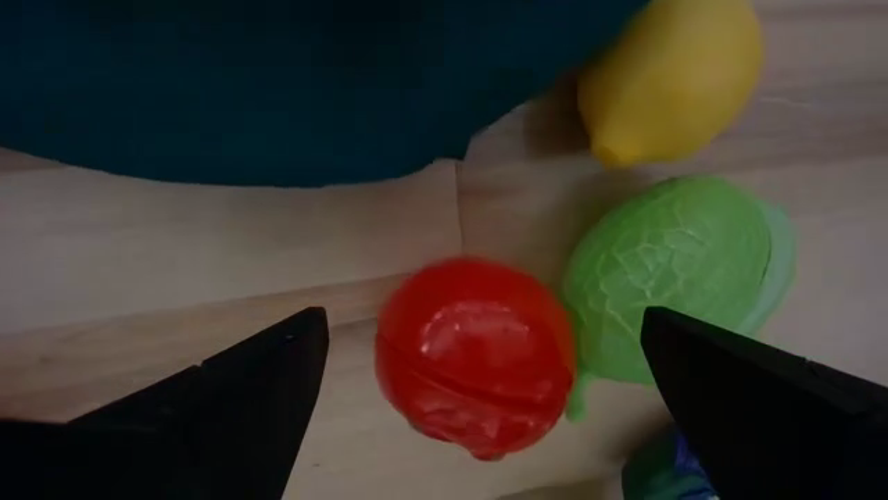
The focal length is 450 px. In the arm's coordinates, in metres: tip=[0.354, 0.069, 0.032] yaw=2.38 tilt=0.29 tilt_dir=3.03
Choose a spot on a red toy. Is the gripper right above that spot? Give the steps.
Red toy: pixel (476, 353)
Spot straight below the gripper: (488, 332)
Gap right in the image ~ -0.004 m
Gap up in the image ~ -0.004 m
Image right, in the arm's axes = (cos(yaw), sin(yaw)) = (cos(2.38), sin(2.38)) = (-0.724, 0.690)
Image up, in the arm's axes = (-sin(yaw), cos(yaw)) = (-0.690, -0.724)
Move = gap right * image right + gap up * image up = -0.004 * (-0.724, 0.690) + (-0.004) * (-0.690, -0.724) = (0.006, 0.000) m
New position = tip + move = (0.354, 0.069) + (0.006, 0.000) = (0.360, 0.069) m
Distance to move = sqrt(0.006**2 + 0.000**2) = 0.006 m
Lined up (within 0.02 m)? 0.006 < 0.02, so yes
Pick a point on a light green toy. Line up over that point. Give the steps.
Light green toy: pixel (677, 278)
Spot straight below the gripper: (488, 332)
Gap right in the image ~ 0.048 m
Gap up in the image ~ 0.012 m
Image right, in the arm's axes = (cos(yaw), sin(yaw)) = (cos(2.38), sin(2.38)) = (-0.724, 0.690)
Image up, in the arm's axes = (-sin(yaw), cos(yaw)) = (-0.690, -0.724)
Move = gap right * image right + gap up * image up = 0.048 * (-0.724, 0.690) + 0.012 * (-0.690, -0.724) = (-0.043, 0.024) m
New position = tip + move = (0.354, 0.069) + (-0.043, 0.024) = (0.311, 0.093) m
Distance to move = sqrt((-0.043)**2 + 0.024**2) = 0.049 m
Lined up before the move (within 0.02 m)? 0.049 >= 0.02, so no
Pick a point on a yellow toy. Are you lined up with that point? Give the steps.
Yellow toy: pixel (672, 77)
Spot straight below the gripper: (488, 332)
Gap right in the image ~ 0.043 m
Gap up in the image ~ 0.061 m
Image right, in the arm's axes = (cos(yaw), sin(yaw)) = (cos(2.38), sin(2.38)) = (-0.724, 0.690)
Image up, in the arm's axes = (-sin(yaw), cos(yaw)) = (-0.690, -0.724)
Move = gap right * image right + gap up * image up = 0.043 * (-0.724, 0.690) + 0.061 * (-0.690, -0.724) = (-0.073, -0.014) m
New position = tip + move = (0.354, 0.069) + (-0.073, -0.014) = (0.281, 0.055) m
Distance to move = sqrt((-0.073)**2 + (-0.014)**2) = 0.074 m
Lined up (within 0.02 m)? 0.074 >= 0.02, so no
